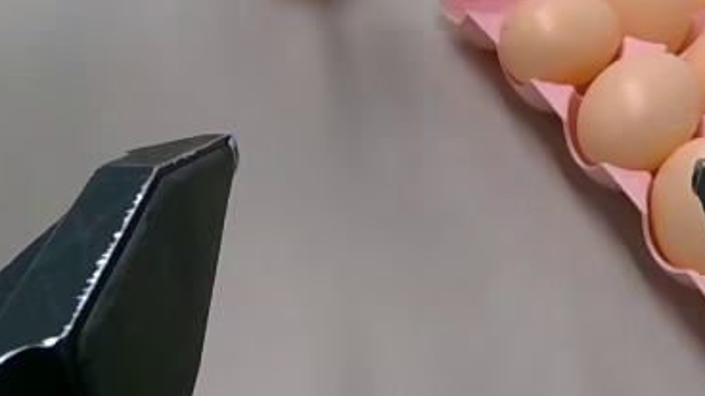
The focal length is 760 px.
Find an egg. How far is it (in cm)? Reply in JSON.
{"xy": [638, 111], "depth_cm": 26.2}
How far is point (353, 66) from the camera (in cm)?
32.7
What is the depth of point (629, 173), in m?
0.26
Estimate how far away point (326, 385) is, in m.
0.23
